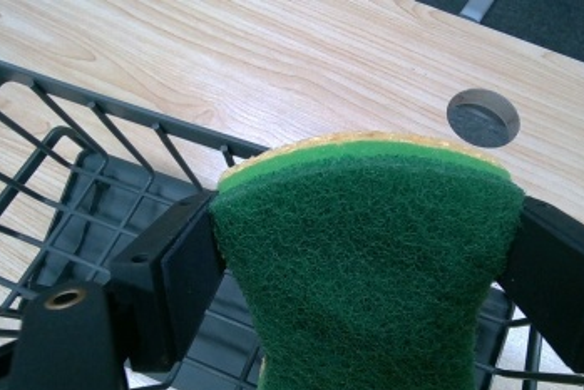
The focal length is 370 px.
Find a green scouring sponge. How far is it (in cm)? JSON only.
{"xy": [365, 218], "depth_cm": 7.8}
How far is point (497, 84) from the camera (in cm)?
26.5
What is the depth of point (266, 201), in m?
0.078
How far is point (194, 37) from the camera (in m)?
0.281
